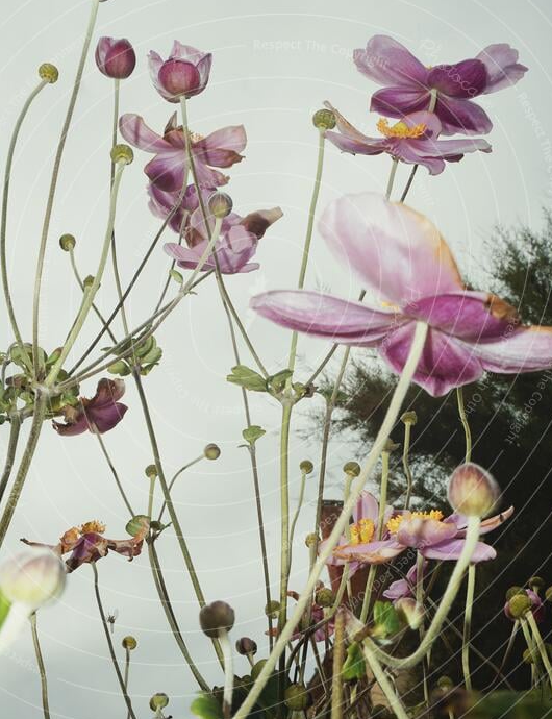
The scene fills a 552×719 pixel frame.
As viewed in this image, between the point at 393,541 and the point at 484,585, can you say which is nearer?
the point at 393,541

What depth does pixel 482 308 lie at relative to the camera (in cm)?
21

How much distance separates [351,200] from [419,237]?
22 millimetres

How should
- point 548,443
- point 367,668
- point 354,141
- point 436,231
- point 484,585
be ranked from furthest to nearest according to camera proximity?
point 548,443, point 484,585, point 354,141, point 367,668, point 436,231

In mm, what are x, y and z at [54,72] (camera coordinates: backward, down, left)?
(-393, -153, 118)

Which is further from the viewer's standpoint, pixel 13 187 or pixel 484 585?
pixel 484 585

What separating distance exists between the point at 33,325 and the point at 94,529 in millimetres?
103

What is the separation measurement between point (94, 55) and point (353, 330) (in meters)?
0.25

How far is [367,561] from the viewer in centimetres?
29

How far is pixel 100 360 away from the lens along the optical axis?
0.35 metres

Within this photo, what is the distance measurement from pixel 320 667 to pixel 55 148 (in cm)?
31

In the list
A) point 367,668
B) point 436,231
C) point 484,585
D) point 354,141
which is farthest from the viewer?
point 484,585

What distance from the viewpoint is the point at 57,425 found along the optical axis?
0.39 metres

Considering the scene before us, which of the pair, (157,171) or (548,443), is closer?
(157,171)

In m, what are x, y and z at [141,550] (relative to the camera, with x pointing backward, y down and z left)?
(-0.35, 0.09, 0.06)

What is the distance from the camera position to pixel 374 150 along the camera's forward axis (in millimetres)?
373

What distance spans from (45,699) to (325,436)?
176 mm

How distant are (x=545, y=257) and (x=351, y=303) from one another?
66 cm

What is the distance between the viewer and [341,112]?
1.37 feet

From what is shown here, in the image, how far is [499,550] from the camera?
761 millimetres

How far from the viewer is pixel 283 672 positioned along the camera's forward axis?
30cm

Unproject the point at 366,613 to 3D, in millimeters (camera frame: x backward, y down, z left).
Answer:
(-331, 110, -39)

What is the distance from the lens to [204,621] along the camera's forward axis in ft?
0.72
